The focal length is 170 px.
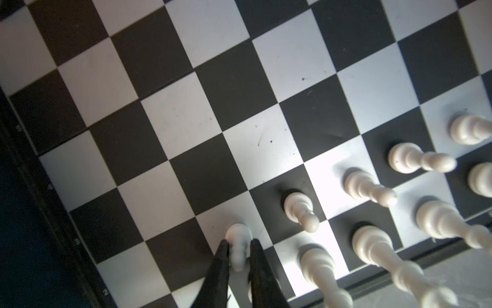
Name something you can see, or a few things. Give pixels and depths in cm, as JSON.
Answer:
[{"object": "white pawn", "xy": [238, 234], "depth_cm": 9.6}]

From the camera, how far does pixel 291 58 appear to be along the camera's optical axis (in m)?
0.097

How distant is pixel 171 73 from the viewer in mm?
99

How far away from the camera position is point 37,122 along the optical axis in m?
0.103

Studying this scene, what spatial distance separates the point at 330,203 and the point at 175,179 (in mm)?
93

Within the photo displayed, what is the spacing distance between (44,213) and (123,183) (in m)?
0.053

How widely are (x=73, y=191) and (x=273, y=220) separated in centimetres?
12.4

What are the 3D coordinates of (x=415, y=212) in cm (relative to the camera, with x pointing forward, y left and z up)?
(10.2, -10.4, -3.4)

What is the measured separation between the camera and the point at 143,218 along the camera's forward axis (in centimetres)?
10.6

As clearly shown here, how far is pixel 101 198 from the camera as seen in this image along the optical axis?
105 mm

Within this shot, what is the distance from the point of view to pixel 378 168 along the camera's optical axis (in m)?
0.100

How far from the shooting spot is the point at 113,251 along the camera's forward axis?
108 mm

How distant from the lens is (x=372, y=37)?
9.5cm

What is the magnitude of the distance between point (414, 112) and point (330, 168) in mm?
55

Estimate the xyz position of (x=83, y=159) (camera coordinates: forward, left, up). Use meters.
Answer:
(0.104, 0.094, -0.005)
